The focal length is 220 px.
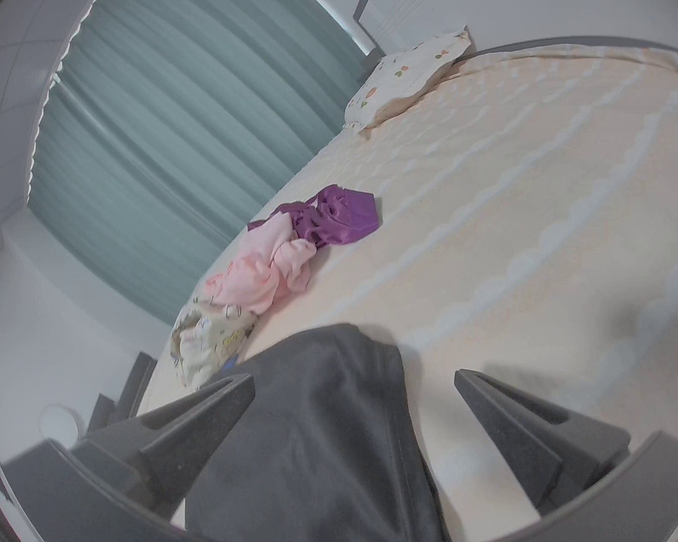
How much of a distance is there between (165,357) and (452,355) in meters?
1.217

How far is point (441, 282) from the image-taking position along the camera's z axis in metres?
0.152

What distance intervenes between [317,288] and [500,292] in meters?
0.199

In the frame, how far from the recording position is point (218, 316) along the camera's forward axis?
271 millimetres

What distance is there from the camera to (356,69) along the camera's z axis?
111.2cm

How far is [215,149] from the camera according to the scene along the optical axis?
1315 mm

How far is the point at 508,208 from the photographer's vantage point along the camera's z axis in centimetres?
14.0

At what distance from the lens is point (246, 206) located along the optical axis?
1603mm

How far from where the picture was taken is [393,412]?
0.109 metres

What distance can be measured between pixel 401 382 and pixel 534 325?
0.083 m

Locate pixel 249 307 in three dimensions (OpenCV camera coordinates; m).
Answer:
(-0.121, 0.050, 0.286)

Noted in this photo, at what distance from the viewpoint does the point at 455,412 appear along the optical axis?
0.313 feet

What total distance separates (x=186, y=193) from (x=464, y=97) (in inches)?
72.97

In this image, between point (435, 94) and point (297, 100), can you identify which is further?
point (297, 100)

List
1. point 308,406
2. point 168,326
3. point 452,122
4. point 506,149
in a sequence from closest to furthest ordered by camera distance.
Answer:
point 308,406, point 506,149, point 452,122, point 168,326

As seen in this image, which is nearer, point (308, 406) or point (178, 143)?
point (308, 406)

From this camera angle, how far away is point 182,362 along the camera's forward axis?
0.294 meters

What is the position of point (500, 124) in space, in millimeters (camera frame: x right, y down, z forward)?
(198, -180, 199)

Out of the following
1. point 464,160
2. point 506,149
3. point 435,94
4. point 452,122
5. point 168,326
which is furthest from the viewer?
point 168,326

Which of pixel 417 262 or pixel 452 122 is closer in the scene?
pixel 417 262

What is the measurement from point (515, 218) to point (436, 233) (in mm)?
68

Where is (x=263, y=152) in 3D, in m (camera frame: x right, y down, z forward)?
(-0.533, -0.821, 1.382)

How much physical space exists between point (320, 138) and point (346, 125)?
50.3 centimetres
